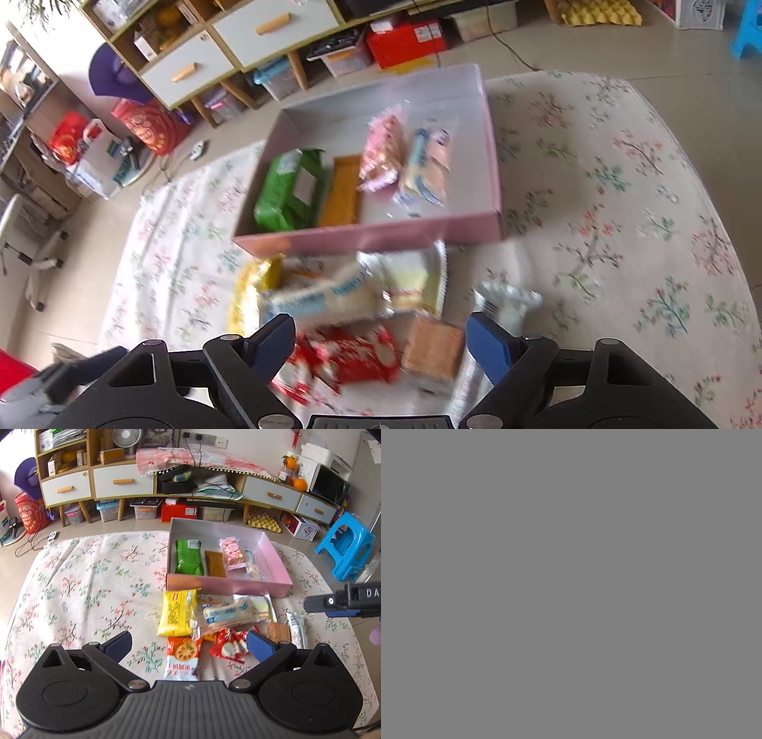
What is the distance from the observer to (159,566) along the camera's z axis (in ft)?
1.172

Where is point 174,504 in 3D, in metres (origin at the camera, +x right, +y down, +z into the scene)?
(-0.092, -0.535, 1.008)

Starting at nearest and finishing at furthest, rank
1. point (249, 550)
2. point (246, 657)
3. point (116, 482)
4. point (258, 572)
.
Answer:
1. point (246, 657)
2. point (258, 572)
3. point (249, 550)
4. point (116, 482)

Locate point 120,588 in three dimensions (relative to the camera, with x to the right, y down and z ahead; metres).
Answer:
(-0.126, -0.004, 0.308)

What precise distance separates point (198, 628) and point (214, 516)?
41.53 inches

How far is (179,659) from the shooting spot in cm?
23.2

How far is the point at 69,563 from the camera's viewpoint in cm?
33.5

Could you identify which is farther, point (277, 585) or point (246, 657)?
point (277, 585)

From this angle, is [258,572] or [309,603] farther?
[258,572]

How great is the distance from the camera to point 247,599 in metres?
0.309

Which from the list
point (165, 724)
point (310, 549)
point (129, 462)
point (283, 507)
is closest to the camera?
point (165, 724)

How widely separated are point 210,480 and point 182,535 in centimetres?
76.2

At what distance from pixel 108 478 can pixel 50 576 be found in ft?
2.621

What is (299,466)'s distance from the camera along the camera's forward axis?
89.1 centimetres

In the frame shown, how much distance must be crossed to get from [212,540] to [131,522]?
81.3cm

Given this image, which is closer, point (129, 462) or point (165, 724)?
point (165, 724)

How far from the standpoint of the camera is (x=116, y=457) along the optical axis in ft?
2.397

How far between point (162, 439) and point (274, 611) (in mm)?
1205

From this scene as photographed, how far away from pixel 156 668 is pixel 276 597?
27.4 cm

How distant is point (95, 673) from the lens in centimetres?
6.0

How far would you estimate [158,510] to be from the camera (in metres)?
1.095

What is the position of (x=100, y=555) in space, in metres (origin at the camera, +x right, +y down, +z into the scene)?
(-0.196, -0.078, 0.355)

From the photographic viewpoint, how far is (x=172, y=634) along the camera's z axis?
254 millimetres
